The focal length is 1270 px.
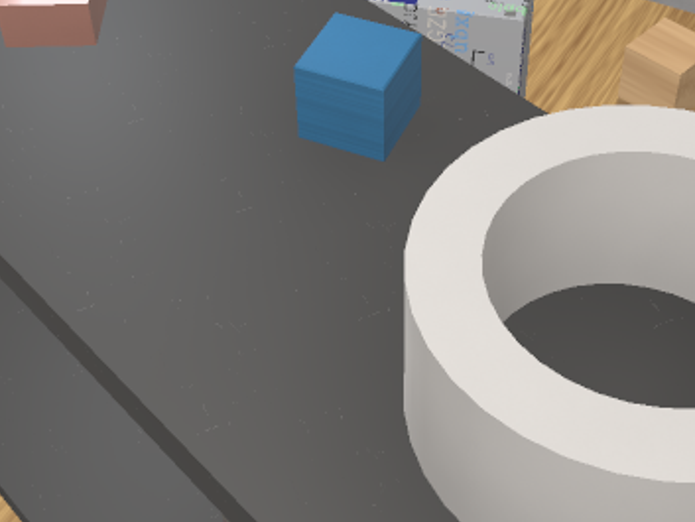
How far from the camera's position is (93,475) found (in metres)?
0.58

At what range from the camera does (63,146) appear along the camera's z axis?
15.26 inches

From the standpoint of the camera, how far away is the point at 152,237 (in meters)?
0.36

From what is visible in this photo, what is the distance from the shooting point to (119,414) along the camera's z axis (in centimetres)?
60.4

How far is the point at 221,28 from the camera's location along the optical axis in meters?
0.43

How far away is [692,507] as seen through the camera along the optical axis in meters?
0.25
